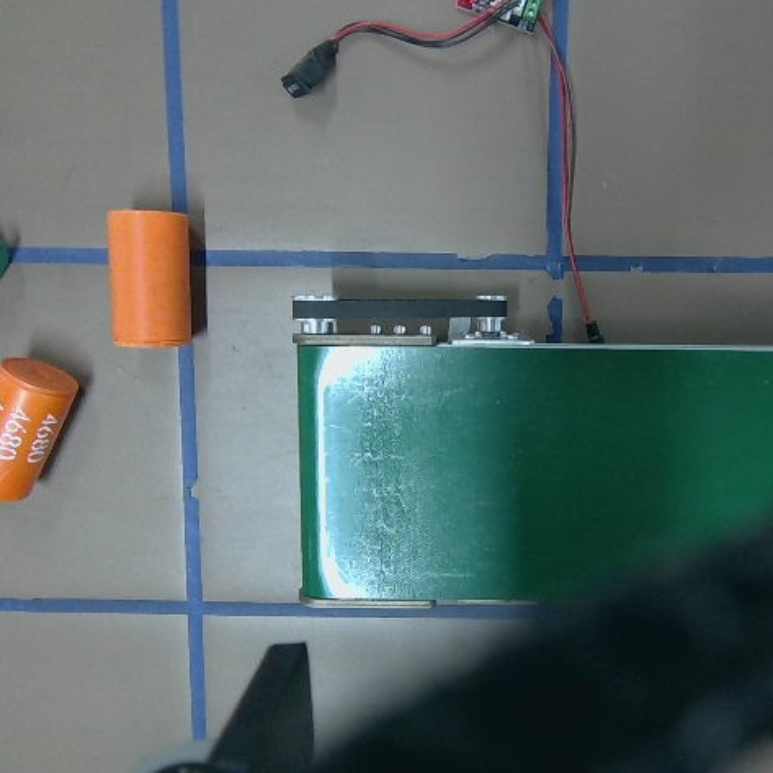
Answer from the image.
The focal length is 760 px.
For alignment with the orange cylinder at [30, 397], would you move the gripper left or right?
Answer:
To reach the orange cylinder at [30, 397], the hand has to go left.
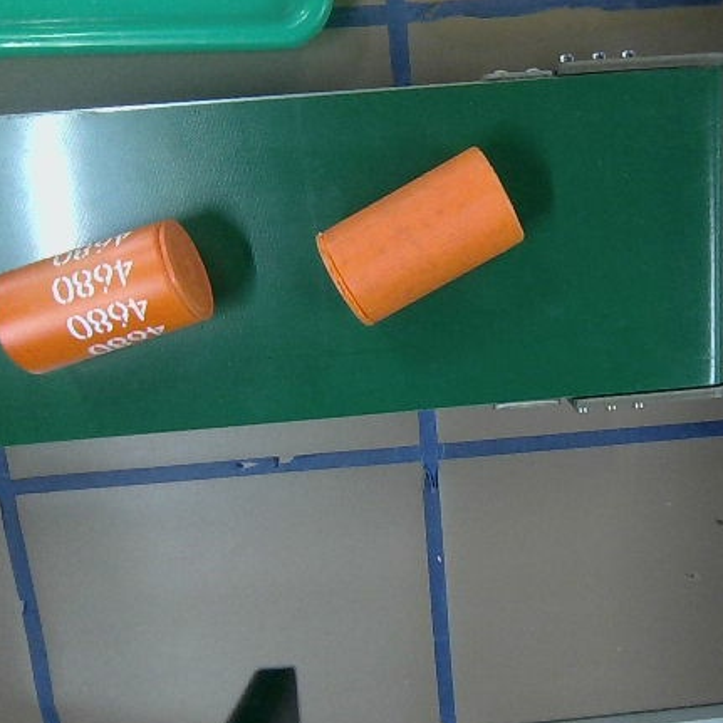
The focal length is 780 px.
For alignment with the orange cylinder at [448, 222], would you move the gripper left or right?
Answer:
To reach the orange cylinder at [448, 222], the hand has to go left.
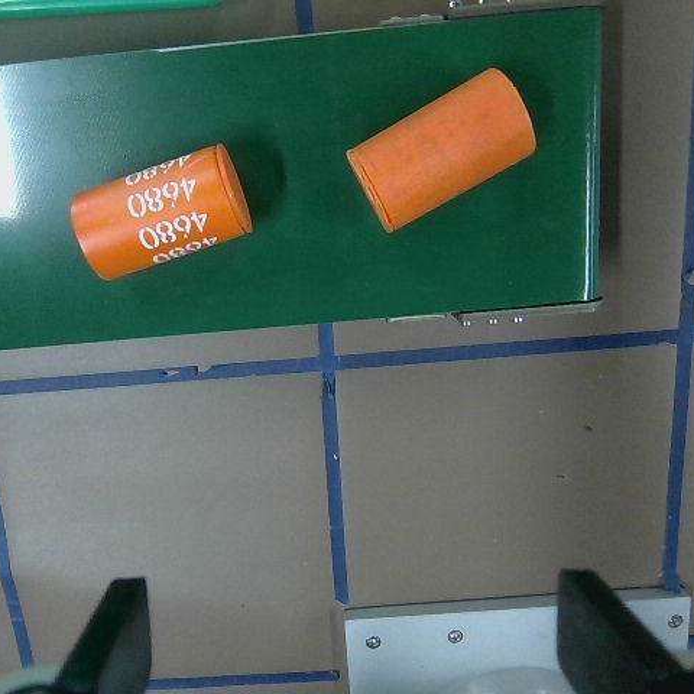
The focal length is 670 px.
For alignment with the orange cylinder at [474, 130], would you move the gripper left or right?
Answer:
To reach the orange cylinder at [474, 130], the hand has to go right.
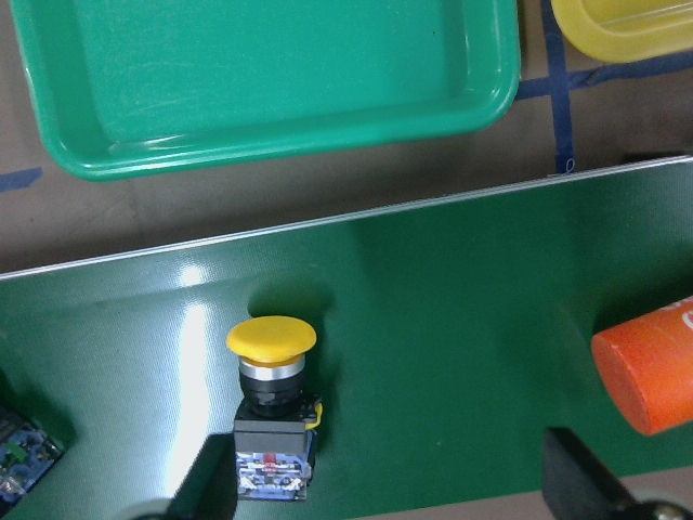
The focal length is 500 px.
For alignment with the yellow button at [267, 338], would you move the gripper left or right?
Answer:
To reach the yellow button at [267, 338], the hand has to go left.
